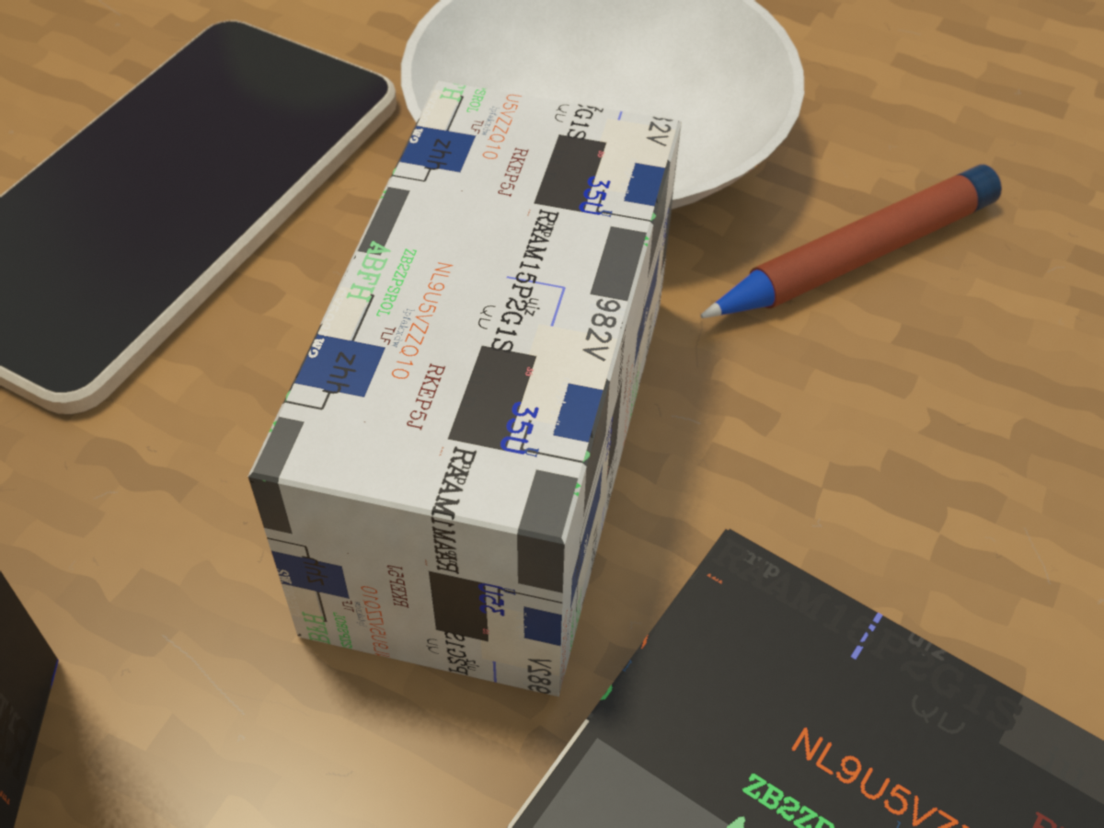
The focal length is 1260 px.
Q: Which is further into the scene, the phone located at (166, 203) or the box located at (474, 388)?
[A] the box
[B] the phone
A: B
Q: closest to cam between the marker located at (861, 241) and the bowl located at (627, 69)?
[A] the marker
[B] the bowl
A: A
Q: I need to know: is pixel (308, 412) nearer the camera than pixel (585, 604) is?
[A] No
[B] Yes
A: B
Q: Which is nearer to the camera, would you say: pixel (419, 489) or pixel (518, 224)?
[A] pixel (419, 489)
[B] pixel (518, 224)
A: A
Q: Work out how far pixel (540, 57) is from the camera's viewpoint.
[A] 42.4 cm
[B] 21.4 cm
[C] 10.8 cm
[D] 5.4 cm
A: A
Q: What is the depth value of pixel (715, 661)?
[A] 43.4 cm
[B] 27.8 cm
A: B
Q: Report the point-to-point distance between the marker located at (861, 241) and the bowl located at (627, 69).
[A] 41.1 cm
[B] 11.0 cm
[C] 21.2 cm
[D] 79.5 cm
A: B
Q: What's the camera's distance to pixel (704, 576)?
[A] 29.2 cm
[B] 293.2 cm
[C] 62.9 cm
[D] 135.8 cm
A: A
